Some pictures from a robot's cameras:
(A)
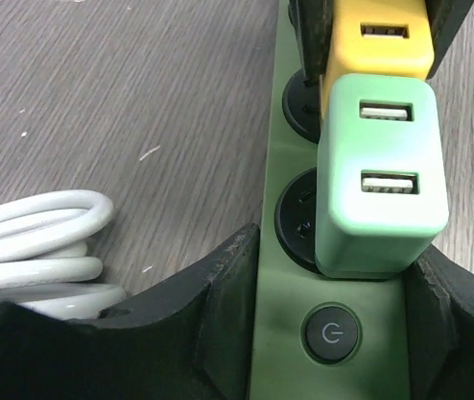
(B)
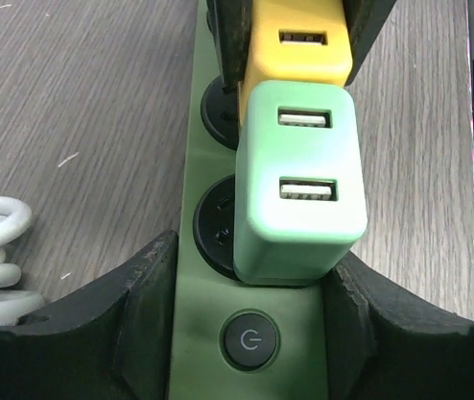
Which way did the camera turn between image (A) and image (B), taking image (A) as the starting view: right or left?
right

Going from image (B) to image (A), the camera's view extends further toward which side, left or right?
left

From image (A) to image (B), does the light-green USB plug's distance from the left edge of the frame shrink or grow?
shrink

